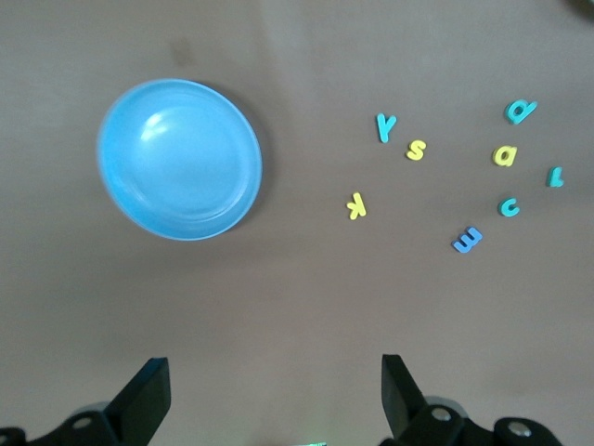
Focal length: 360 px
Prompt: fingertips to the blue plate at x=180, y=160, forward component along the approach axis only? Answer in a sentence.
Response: The remaining forward travel before the fingers are even with the blue plate at x=180, y=160 is 305mm.

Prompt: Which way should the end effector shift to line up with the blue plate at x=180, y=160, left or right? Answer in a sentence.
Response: Horizontally, the blue plate at x=180, y=160 is offset from the gripper to the left.

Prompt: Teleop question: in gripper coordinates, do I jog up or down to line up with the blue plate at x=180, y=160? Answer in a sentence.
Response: To aim directly at the blue plate at x=180, y=160, the end effector must shift, in its own frame, up.

